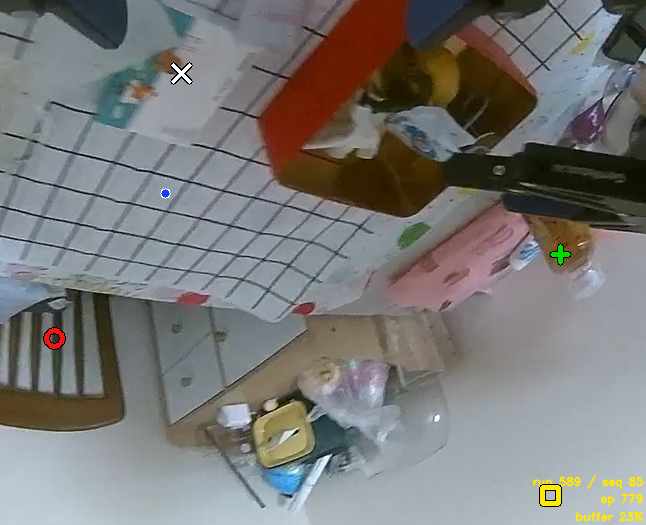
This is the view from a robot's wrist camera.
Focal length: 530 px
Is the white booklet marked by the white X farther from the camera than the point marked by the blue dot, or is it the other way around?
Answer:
The point marked by the blue dot.
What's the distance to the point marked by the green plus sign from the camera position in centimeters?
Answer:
I'd estimate 57.5 cm.
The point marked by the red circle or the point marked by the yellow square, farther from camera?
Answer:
I'd go with the point marked by the red circle.
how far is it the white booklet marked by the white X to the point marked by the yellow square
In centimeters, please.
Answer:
Straight line: 92.5 cm.
